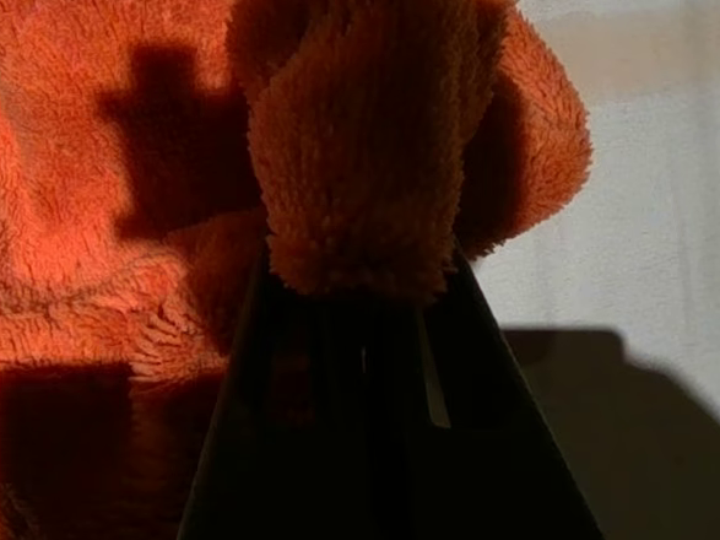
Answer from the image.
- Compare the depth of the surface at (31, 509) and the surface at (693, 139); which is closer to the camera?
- the surface at (31, 509)
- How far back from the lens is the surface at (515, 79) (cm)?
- 13.1 cm
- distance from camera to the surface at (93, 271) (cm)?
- 13.6 cm
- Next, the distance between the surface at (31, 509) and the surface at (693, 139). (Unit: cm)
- 14.6 cm
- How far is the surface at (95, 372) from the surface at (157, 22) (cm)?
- 6.1 cm
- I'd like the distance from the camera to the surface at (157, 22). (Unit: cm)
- 13.3 cm
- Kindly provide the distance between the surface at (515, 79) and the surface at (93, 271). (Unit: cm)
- 7.8 cm
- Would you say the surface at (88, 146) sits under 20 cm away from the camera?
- yes
